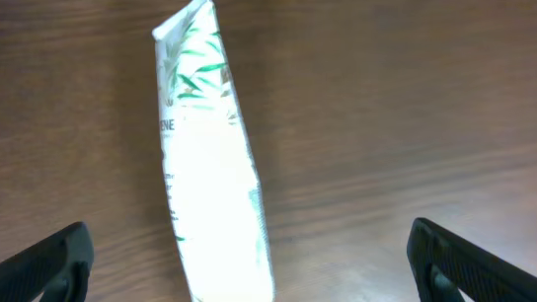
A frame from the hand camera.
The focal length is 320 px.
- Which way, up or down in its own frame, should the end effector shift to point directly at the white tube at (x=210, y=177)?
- Down
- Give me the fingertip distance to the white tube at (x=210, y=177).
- Approximately 8.7 centimetres
